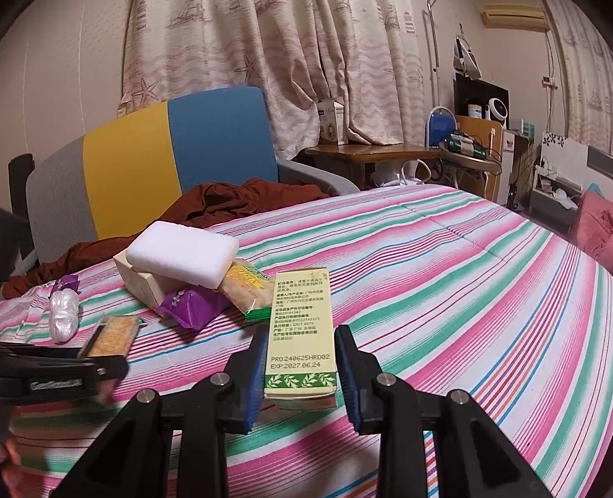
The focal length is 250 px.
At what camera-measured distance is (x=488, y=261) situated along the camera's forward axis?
0.251m

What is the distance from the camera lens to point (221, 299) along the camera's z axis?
21.1 cm

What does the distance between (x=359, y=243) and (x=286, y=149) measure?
35.83 inches

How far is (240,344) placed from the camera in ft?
0.597

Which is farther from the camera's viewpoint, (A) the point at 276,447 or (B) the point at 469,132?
(B) the point at 469,132

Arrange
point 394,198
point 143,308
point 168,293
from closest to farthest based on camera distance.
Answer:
point 168,293, point 143,308, point 394,198

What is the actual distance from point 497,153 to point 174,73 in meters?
1.980

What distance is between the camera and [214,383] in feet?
0.221

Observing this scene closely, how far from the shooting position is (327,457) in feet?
0.326

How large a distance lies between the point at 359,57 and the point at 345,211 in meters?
1.041

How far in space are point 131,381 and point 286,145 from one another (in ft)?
3.622

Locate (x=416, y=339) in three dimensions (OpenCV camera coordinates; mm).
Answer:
(85, 68, 170)

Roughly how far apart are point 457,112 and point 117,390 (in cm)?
243.0

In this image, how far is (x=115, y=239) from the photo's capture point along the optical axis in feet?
1.242

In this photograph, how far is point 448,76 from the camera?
1.420 metres

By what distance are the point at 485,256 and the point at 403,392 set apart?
0.282 m

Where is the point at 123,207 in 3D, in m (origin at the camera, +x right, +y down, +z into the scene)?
(-0.663, -0.164, 0.724)

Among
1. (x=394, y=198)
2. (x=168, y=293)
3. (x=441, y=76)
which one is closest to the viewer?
(x=168, y=293)

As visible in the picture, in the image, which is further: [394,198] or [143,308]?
[394,198]

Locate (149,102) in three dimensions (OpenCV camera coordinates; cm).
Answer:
(-68.1, -66.4, 80.3)

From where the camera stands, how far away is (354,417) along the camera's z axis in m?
0.062

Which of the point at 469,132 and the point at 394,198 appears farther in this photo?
the point at 469,132

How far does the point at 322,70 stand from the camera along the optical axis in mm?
949
